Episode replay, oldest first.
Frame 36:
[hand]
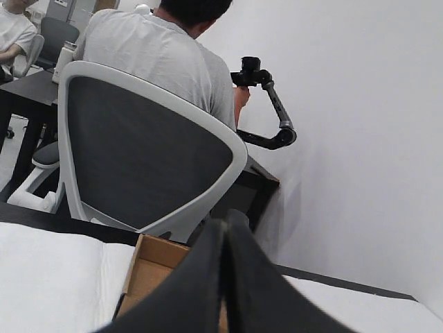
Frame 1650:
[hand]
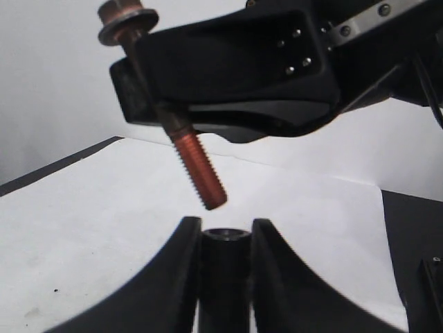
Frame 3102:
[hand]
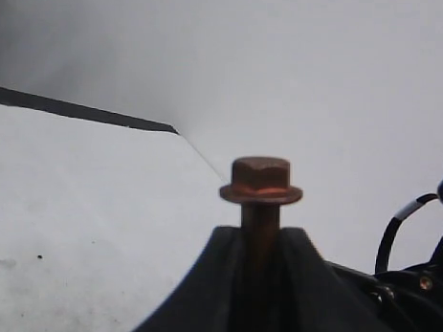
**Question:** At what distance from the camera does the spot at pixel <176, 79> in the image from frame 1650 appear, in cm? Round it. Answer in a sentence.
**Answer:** By my estimate, the spot at pixel <176, 79> in the image from frame 1650 is 10 cm from the camera.

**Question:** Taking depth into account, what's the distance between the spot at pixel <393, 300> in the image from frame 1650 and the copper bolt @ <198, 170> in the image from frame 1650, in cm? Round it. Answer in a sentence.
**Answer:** Taking depth into account, the spot at pixel <393, 300> in the image from frame 1650 and the copper bolt @ <198, 170> in the image from frame 1650 are 38 cm apart.

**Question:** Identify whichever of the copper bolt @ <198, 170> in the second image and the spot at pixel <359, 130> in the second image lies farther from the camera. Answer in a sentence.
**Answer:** Ranking the copper bolt @ <198, 170> in the second image and the spot at pixel <359, 130> in the second image by depth, the farther comes out as the spot at pixel <359, 130> in the second image.

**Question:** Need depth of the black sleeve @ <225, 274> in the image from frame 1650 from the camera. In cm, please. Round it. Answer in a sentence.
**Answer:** In camera coordinates, the black sleeve @ <225, 274> in the image from frame 1650 has a depth of 11 cm.

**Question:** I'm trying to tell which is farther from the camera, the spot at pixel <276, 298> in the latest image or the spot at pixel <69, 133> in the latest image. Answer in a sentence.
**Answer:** From the camera's viewpoint, the farther of the spot at pixel <276, 298> in the latest image and the spot at pixel <69, 133> in the latest image is the spot at pixel <69, 133> in the latest image.

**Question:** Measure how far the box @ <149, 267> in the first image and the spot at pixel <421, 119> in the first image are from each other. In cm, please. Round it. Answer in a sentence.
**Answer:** A straight line from the box @ <149, 267> in the first image to the spot at pixel <421, 119> in the first image would be 90 cm long.

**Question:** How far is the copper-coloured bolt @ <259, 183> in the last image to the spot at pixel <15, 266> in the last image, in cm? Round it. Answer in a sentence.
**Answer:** Measured point to point, the copper-coloured bolt @ <259, 183> in the last image and the spot at pixel <15, 266> in the last image are 34 cm apart.

